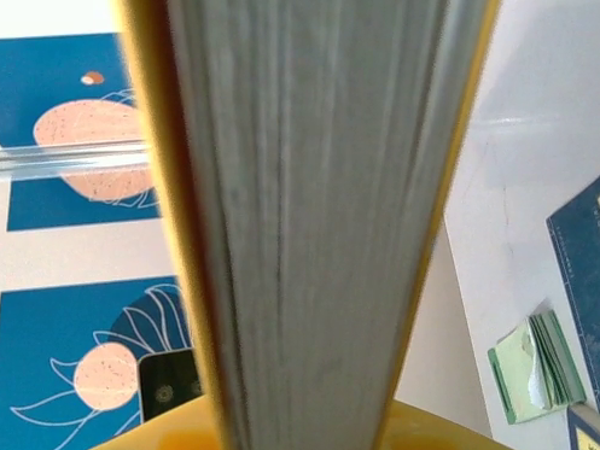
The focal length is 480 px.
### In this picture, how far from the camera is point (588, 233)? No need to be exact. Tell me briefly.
Point (588, 233) sits about 0.41m away.

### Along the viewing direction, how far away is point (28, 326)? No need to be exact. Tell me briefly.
That's 0.75m.

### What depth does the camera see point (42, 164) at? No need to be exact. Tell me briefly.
That's 0.84m.

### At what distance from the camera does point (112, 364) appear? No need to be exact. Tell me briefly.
It's about 0.73m away.

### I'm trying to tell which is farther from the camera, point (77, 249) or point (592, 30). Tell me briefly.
Point (77, 249) is further.

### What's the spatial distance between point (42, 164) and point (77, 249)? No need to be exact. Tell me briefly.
Estimated: 0.17m.

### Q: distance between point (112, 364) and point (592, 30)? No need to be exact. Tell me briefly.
The distance is about 0.74m.

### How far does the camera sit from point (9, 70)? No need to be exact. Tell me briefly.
Around 0.65m.

